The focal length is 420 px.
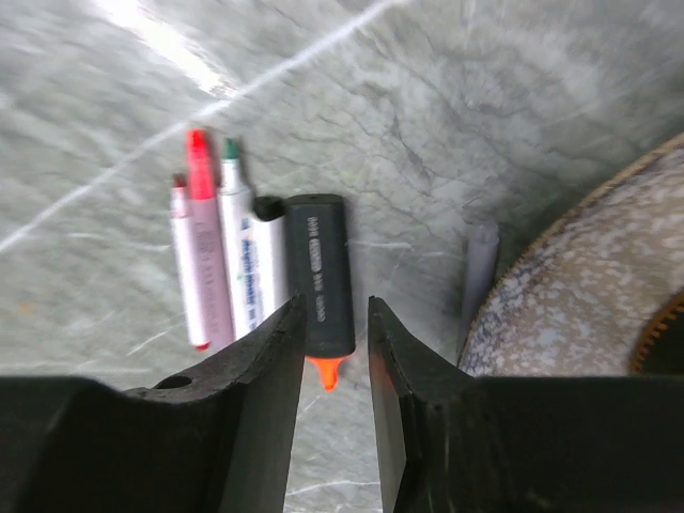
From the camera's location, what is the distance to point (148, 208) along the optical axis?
0.584ft

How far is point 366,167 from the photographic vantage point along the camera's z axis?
0.163 m

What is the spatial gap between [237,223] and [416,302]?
8.6cm

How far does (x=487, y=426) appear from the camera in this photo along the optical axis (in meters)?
0.031

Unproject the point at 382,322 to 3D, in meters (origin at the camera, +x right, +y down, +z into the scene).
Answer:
(0.009, 0.018, 0.114)

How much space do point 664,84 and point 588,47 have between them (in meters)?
0.030

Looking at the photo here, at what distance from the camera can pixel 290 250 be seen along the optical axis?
0.561 ft

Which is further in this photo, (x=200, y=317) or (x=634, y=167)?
(x=200, y=317)

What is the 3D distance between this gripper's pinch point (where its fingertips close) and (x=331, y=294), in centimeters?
2.7

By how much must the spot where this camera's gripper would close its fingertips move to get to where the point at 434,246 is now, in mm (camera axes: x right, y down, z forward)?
(41, -22, 28)

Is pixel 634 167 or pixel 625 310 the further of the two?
pixel 625 310

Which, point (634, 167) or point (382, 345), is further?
point (634, 167)

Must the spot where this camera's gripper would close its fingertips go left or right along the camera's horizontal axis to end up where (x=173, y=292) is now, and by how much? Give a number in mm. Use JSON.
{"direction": "left", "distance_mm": 78}

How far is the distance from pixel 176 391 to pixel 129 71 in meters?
0.133

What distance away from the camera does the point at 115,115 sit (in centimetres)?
16.0

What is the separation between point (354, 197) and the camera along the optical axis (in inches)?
6.64

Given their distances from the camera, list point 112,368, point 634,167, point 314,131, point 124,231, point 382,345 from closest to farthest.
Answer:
point 382,345 < point 634,167 < point 314,131 < point 124,231 < point 112,368

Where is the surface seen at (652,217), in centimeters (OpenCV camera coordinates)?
(11.2, -1.4, 15.4)

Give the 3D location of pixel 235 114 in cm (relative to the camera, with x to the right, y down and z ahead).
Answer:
(-4.3, -5.2, 15.6)

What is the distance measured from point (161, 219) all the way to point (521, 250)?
0.153m

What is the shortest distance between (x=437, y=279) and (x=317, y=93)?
0.091m

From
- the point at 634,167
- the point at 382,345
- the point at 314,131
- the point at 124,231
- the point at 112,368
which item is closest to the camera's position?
the point at 382,345

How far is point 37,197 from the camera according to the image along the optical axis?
0.179 m

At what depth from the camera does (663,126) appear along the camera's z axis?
14.7 cm

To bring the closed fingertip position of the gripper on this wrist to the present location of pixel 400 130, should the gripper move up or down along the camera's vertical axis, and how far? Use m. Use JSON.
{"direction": "up", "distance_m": 0.064}

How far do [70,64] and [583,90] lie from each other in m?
0.183

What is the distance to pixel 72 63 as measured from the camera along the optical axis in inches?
5.96
